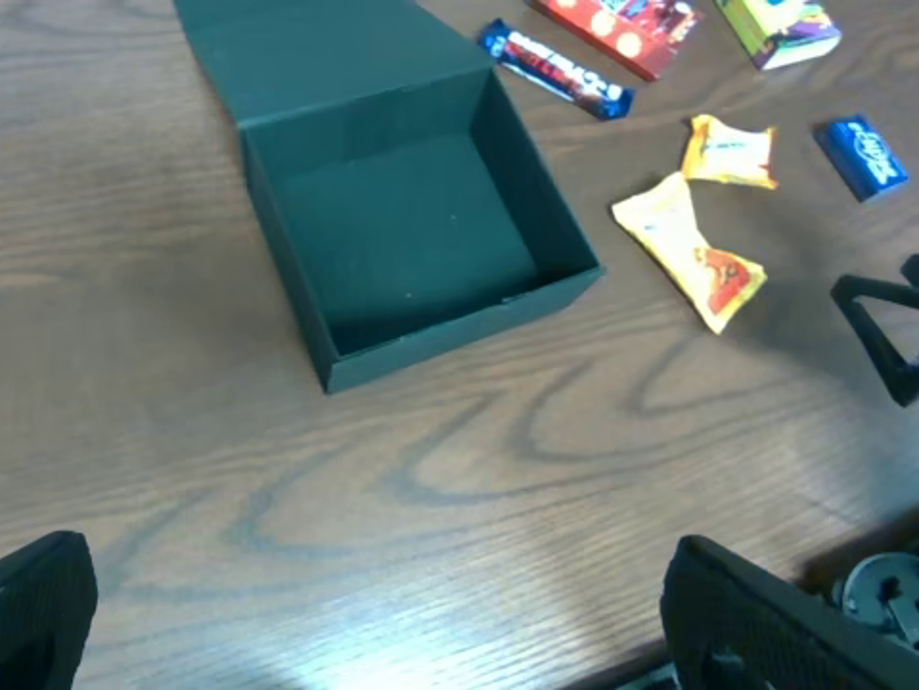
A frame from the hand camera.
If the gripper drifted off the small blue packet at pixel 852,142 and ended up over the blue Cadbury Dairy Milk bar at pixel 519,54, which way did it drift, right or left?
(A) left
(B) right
A
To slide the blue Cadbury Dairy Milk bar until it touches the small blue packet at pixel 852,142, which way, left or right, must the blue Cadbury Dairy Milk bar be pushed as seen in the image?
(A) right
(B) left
A
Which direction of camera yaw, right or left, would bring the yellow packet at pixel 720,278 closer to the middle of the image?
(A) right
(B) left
A
